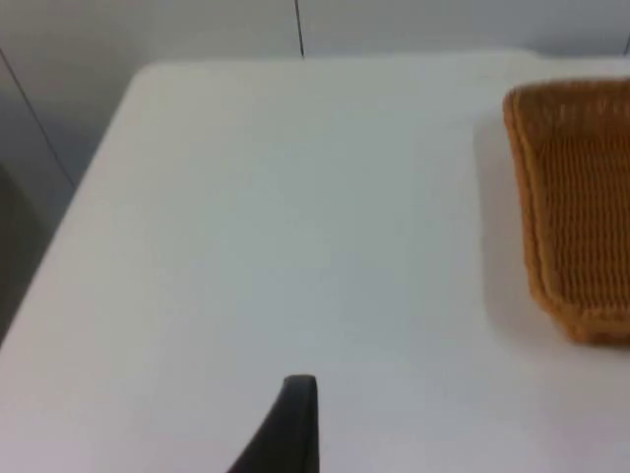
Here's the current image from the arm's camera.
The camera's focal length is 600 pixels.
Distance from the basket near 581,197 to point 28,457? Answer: Approximately 0.505 meters
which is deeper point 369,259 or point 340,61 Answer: Point 340,61
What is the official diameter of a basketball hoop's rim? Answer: A basketball hoop's rim is 18 inches, or about 46 cm, in diameter.
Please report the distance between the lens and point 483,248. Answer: Approximately 0.540 meters
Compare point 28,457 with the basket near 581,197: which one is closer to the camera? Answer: Point 28,457
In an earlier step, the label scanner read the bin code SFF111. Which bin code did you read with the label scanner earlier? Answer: The bin code read earlier was SFF111.
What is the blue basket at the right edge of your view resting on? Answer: The basket at the right edge is brown, not blue, and it rests on the white surface.
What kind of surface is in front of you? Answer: a plain white tabletop
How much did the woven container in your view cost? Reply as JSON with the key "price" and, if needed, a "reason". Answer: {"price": null, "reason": "I can't tell the price from a photo"}
